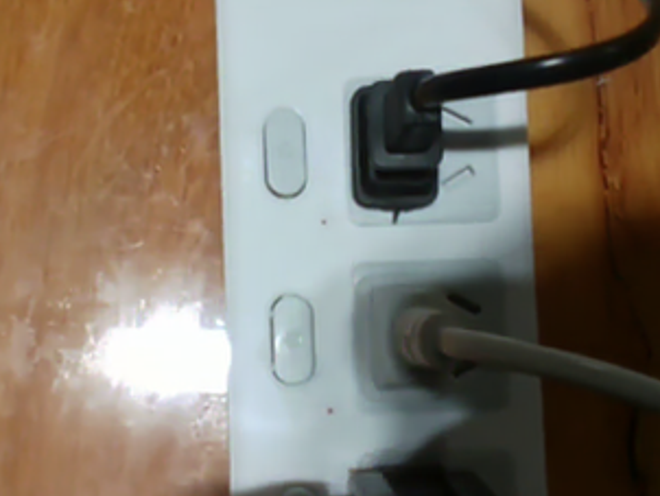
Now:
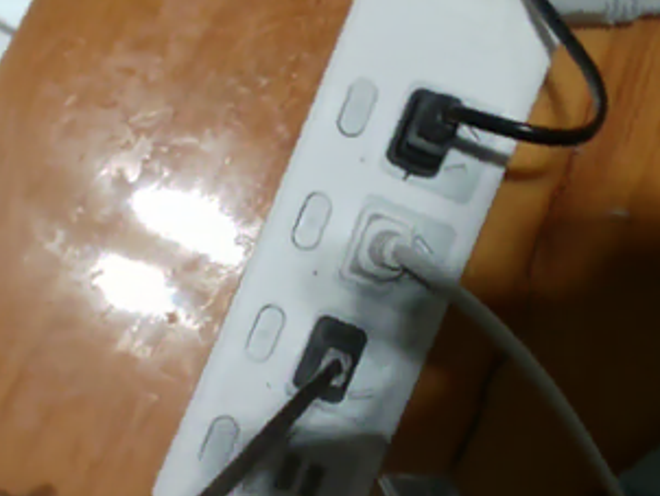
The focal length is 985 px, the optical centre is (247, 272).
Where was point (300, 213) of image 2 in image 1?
[271, 333]
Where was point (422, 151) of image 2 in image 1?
[404, 172]
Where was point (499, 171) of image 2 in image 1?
[521, 153]
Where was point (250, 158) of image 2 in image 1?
[171, 286]
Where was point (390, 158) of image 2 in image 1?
[361, 202]
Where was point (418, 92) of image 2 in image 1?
[361, 94]
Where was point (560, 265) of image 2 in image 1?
[654, 245]
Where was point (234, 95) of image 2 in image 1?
[115, 209]
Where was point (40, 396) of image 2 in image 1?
out of view
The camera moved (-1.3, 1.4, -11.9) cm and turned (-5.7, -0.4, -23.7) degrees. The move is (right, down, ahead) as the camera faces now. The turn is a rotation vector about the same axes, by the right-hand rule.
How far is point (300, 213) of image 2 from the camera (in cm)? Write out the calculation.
Match in image 1: (271, 333)
Lens distortion: small
Without the rotation = (271, 333) rotated by (5.7, 0.4, 23.7) degrees = (271, 244)
Parallax in y = 244 - 213 = 31 px
Pixels from centre = 244 - 272 = -28 px
Depth = (focal length * move down - pixels from centre * move ahead) / parallax = (985 * 1.4 - (-28) * (-11.9)) / 31 = (1379 - 333.2) / 31 = 1045.8 / 31 = 33.7 cm
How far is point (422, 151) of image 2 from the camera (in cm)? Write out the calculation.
Match in image 1: (404, 172)
Lens distortion: small
Without the rotation = (404, 172) rotated by (5.7, 0.4, 23.7) degrees = (460, 149)
Parallax in x = 460 - 422 = 38 px
Pixels from centre = 460 - 247 = 213 px
Depth = (focal length * move right - pixels from centre * move ahead) / parallax = (985 * (-1.3) - 213 * (-11.9)) / 38 = (-1280.5 - (-2534.7)) / 38 = 1254.2 / 38 = 33.0 cm
